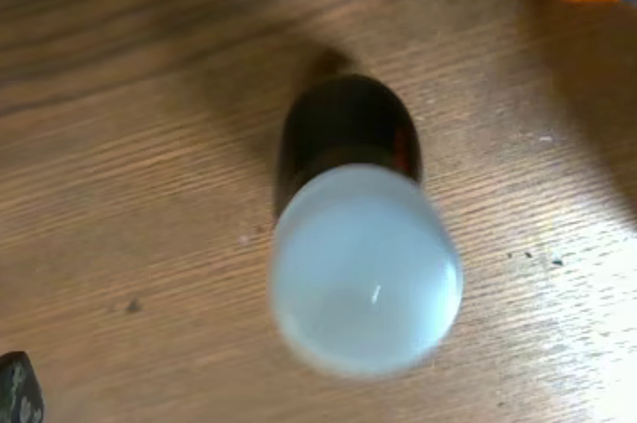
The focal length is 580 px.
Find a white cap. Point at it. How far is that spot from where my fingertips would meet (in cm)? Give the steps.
Where the fingertips would meet: at (316, 385), depth ≈ 9.5 cm
White cap: at (365, 287), depth ≈ 8.5 cm
Forward = object depth − fingertip depth = 8.5 − 9.5 = -1.0 cm
Right of the fingertips ≈ 0.7 cm
Down from the fingertips ≈ -1.8 cm
Distance = √(forward² + right² + down²) = √((-1.0)² + 0.7² + (-1.8)²) = 2.2 cm
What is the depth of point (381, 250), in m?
0.084
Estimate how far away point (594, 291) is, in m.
0.209
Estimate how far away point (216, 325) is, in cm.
21.1
